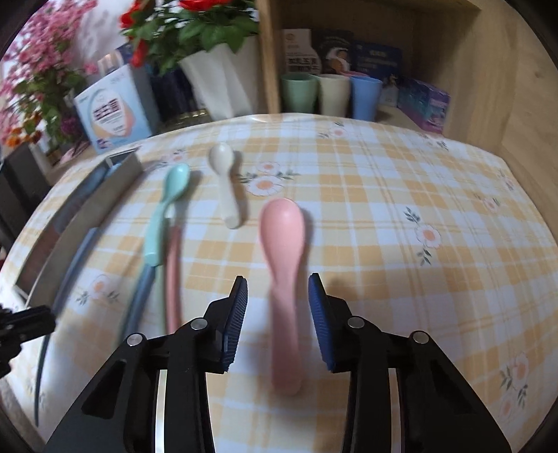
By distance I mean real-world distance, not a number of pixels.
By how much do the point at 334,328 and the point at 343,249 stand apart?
103 millimetres

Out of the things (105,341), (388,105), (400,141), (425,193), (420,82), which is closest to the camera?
(105,341)

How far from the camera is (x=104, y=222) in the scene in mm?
223

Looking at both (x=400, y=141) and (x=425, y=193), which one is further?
(x=400, y=141)

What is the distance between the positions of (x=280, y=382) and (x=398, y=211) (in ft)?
0.604

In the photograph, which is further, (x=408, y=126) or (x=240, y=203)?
(x=408, y=126)

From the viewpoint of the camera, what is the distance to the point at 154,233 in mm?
169

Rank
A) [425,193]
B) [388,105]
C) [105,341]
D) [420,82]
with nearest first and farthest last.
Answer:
1. [105,341]
2. [425,193]
3. [420,82]
4. [388,105]

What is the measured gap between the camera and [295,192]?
8.90 inches

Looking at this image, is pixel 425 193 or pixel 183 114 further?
pixel 183 114

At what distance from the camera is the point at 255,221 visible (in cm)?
20.1

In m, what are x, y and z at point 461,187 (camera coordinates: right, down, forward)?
(0.257, -0.057, 0.222)

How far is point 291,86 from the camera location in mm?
340

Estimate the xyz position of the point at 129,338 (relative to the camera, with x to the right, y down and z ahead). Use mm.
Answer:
(-57, 42, 60)

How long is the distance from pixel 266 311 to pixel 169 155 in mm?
314

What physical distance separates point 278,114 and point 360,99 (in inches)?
7.29

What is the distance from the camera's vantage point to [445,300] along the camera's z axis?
4.98 inches

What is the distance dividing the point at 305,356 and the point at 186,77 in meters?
0.738

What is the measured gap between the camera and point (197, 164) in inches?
11.38

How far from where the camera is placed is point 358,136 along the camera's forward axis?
320 mm

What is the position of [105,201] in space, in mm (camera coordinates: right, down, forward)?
(-235, -36, 227)

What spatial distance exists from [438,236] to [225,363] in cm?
20.7

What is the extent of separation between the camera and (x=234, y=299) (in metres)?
0.098
